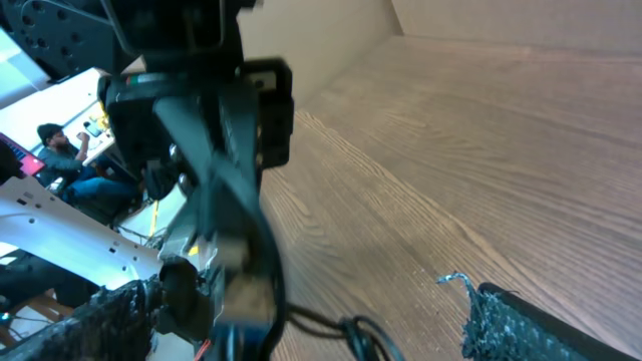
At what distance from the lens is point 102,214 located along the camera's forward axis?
10.711ft

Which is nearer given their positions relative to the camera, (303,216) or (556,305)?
(556,305)

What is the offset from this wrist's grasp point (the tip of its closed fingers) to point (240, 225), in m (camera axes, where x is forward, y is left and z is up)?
(0.035, 0.031, 0.016)

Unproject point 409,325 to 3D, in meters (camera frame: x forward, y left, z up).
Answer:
(0.386, -0.109, -0.175)

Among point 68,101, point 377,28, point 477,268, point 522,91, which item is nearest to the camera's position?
point 477,268

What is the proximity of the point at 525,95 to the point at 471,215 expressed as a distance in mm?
256

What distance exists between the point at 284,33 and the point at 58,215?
74.0 cm

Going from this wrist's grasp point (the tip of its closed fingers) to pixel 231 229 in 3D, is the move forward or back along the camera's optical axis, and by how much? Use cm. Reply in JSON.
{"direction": "forward", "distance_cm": 3.5}

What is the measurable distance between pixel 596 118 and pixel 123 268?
0.662 m

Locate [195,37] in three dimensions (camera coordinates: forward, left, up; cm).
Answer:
(14.7, 5.6, 6.4)

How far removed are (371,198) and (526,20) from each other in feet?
1.461

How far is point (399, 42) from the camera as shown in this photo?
96.0 cm

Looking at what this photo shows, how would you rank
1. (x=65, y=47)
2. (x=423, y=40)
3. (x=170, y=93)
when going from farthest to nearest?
(x=423, y=40), (x=65, y=47), (x=170, y=93)

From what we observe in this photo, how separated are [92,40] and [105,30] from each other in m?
0.013

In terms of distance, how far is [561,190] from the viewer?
0.402 m

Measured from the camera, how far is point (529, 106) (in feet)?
1.715

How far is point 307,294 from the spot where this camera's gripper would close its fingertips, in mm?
429

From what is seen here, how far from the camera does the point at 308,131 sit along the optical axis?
2.863ft

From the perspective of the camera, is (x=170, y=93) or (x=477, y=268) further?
(x=477, y=268)

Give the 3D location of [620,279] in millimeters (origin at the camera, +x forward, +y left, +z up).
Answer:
(312, -292, -97)

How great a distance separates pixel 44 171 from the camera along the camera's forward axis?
264.2cm

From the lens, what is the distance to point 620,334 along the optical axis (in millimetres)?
286

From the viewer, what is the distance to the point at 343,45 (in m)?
1.000

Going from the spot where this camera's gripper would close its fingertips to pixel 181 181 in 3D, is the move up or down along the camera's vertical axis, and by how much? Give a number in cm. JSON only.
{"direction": "up", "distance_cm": 3.4}

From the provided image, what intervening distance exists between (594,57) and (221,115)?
0.635 m

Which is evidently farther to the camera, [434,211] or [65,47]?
[434,211]

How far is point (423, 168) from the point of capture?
55.2 centimetres
